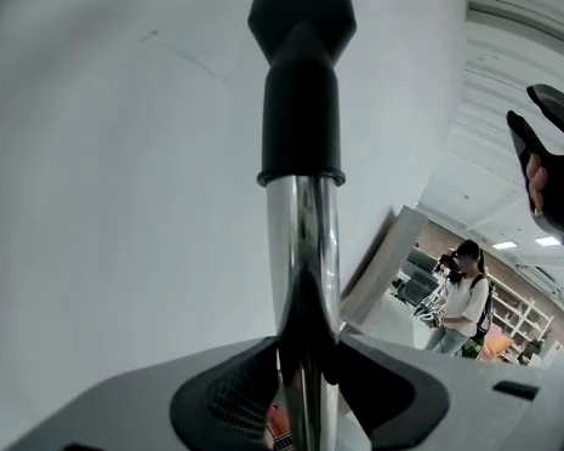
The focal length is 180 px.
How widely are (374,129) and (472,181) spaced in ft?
12.373

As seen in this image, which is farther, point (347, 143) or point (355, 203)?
point (355, 203)

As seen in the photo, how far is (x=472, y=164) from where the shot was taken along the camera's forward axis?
6.417 ft

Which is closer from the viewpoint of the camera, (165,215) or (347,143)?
(165,215)

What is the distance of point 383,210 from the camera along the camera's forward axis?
2.330 ft

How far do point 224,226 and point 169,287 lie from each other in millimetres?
108

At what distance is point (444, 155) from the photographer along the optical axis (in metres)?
2.320

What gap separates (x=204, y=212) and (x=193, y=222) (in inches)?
0.65

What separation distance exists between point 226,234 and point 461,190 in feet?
15.176

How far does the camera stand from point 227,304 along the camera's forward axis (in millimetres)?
301

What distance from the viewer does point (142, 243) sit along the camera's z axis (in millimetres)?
173

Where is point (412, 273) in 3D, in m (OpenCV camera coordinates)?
(2.354, 0.825, 2.711)

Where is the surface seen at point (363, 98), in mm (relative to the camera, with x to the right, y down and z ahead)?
(145, -248, 299)

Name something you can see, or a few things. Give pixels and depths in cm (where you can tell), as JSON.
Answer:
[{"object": "nozzle", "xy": [302, 78]}, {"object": "person", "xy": [463, 301]}, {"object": "chrome vacuum wand", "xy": [302, 258], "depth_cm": 9.5}]

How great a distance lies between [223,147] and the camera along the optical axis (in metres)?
0.193

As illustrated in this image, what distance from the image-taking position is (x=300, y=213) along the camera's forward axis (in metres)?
0.098

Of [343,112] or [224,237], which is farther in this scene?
[343,112]

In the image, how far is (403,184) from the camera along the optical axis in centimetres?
76.9
